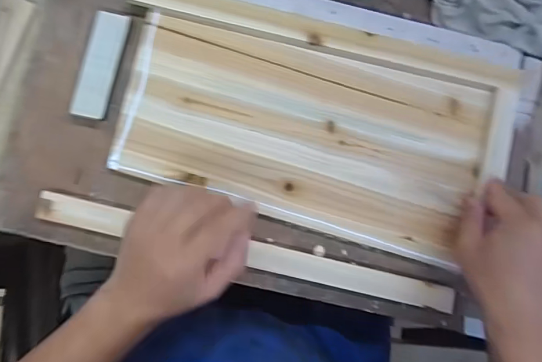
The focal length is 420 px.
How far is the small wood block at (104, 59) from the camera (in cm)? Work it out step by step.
Edges: (114, 12), (85, 118)
Actual span ≈ 11.2 cm
Span in pixels = √((114 - 85)² + (118 - 12)²) = 110 px
Distance = focal length · actual span / span in pixels = 420 · 11.2 / 110 = 42.8 cm
